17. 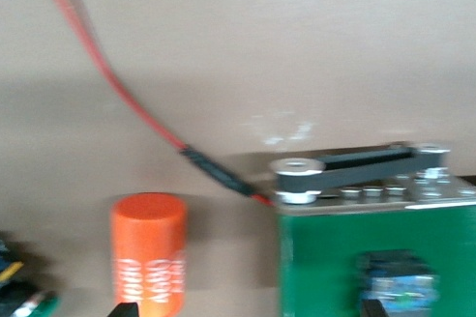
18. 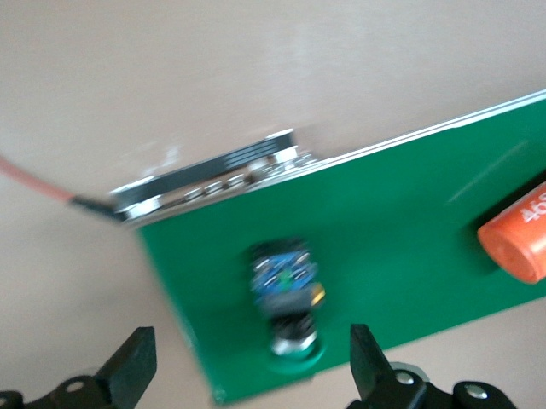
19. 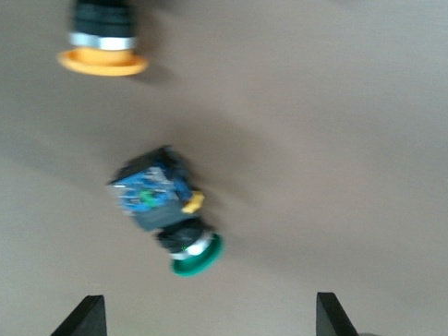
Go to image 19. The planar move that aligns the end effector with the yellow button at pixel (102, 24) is 2.0 inches left and 5.0 inches up.
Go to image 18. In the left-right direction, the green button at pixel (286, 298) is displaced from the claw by 0.7 inches right.
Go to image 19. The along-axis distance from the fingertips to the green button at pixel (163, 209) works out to 1.9 inches.
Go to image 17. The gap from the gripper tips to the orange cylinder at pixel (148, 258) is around 4.2 inches.
